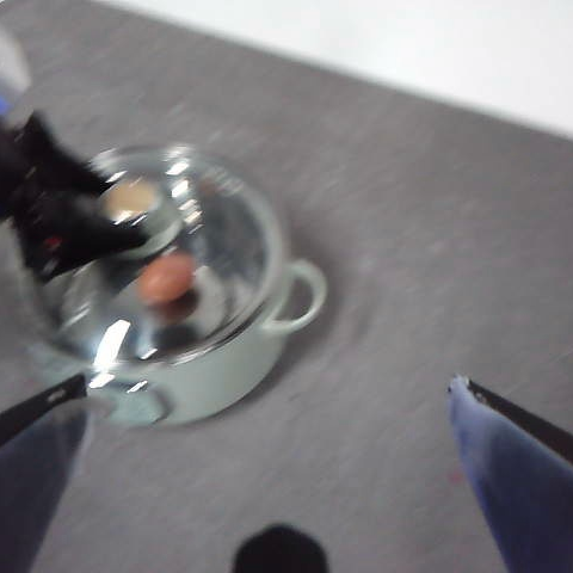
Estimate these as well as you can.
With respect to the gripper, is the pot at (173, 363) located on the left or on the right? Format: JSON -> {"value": "left"}
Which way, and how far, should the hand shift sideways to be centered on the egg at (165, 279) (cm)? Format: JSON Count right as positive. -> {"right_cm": -9.1}
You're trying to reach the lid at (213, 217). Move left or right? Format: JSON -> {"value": "left"}
